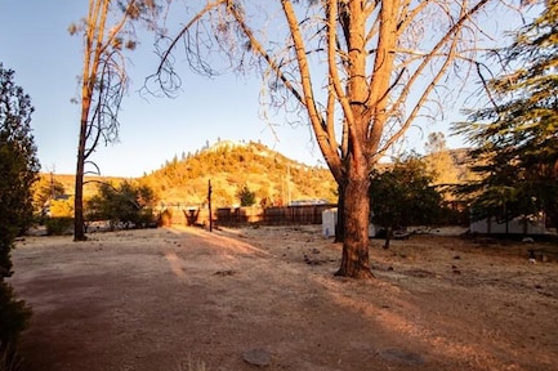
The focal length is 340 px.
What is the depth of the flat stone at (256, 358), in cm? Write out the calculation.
Edge pixels: (242, 357), (270, 357)
Real span ≈ 28.7 cm
Span in pixels = 270 − 242 = 28 px
Distance = focal length × real span / span in pixels = 340 × 28.7 / 28 = 348.5 cm
